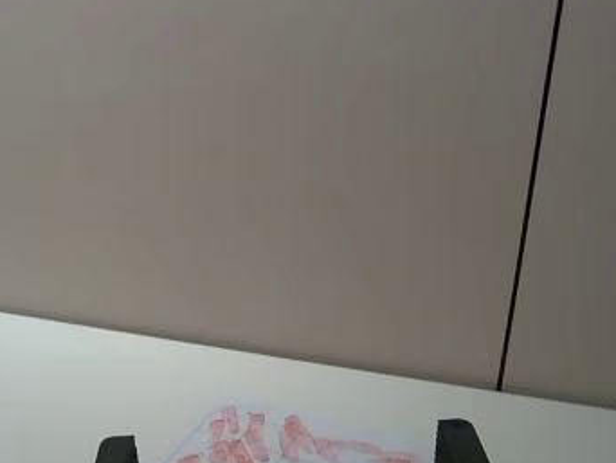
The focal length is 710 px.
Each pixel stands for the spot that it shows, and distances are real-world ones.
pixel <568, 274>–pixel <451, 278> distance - 96 millimetres
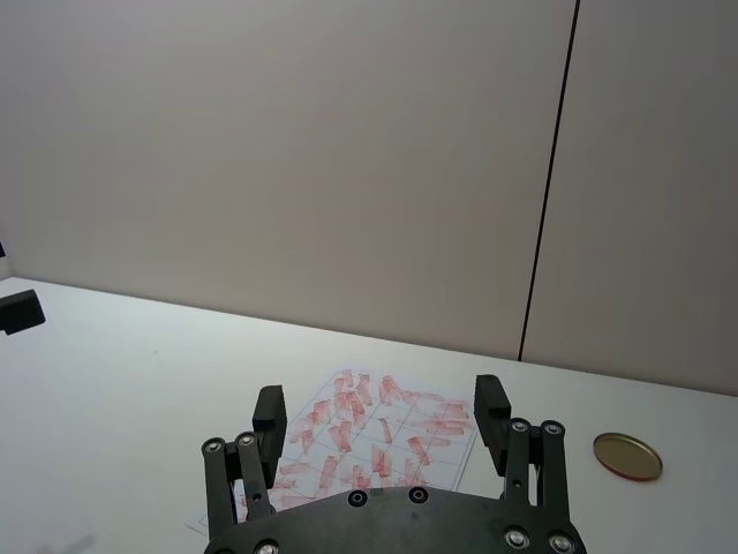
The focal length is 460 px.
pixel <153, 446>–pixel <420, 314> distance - 385 millimetres
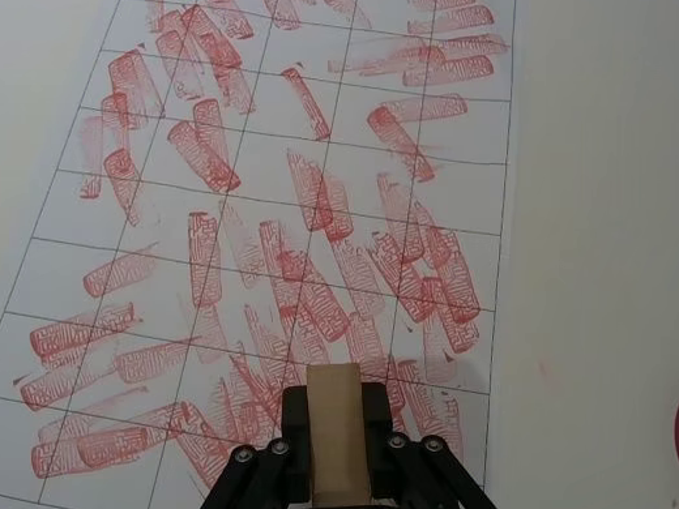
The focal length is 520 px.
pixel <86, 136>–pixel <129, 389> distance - 116 millimetres
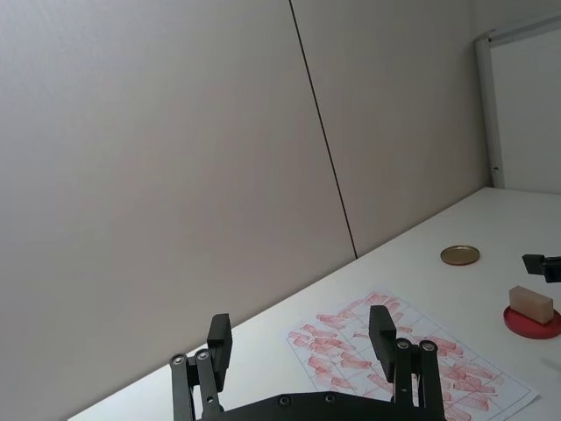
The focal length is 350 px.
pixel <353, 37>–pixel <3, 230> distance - 655 millimetres
